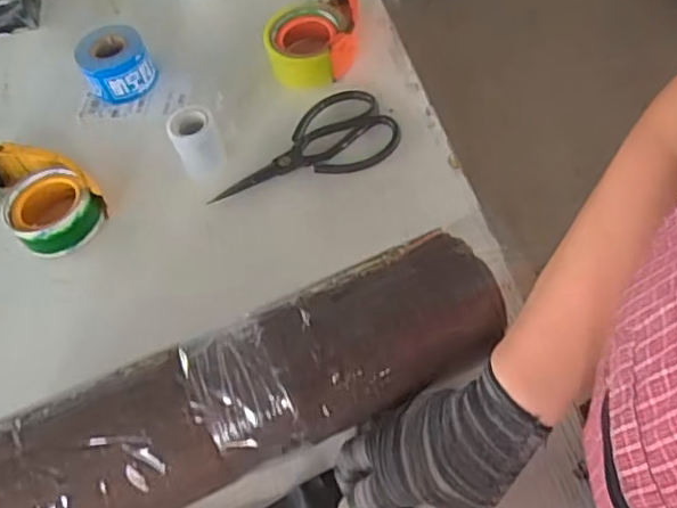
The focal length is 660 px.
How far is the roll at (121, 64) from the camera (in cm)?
78.2
